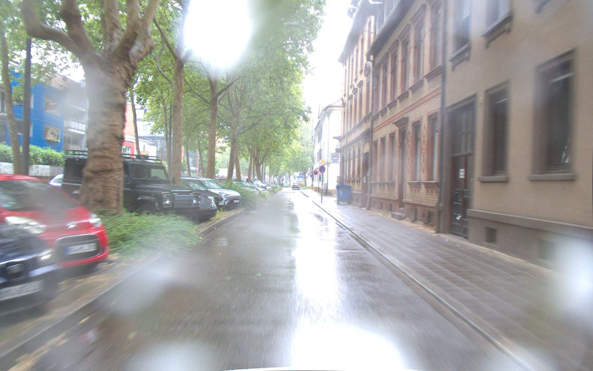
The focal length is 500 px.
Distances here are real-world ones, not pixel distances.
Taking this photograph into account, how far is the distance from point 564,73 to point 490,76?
2.95 metres

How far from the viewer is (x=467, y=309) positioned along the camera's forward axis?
20.5ft

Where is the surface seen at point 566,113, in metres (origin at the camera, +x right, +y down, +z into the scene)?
(4.78, -1.17, 8.98)

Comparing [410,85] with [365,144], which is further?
[365,144]

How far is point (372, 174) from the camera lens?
89.6 ft

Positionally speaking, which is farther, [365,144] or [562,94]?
[365,144]

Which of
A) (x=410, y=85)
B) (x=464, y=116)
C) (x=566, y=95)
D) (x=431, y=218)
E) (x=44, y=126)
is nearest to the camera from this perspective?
(x=566, y=95)

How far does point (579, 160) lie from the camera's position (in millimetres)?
7925

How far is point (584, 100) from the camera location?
7846 millimetres

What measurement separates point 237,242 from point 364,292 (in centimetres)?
625

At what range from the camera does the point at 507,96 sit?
11.0m

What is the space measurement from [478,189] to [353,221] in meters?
7.84

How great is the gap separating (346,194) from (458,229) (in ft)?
69.0

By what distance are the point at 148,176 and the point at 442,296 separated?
1100 cm

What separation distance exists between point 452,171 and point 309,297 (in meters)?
8.76

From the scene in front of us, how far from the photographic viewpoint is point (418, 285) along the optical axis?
25.9 feet

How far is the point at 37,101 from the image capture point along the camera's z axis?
50670mm

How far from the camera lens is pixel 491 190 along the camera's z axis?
11.3 meters

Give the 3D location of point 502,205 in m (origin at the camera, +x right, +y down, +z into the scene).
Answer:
(4.32, 0.47, 10.75)

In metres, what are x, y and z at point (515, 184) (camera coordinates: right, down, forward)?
(4.38, 0.03, 10.19)

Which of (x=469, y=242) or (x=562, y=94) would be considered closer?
(x=562, y=94)

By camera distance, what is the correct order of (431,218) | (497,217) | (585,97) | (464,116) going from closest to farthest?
(585,97) → (497,217) → (464,116) → (431,218)

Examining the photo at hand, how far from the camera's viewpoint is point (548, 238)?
28.8 ft
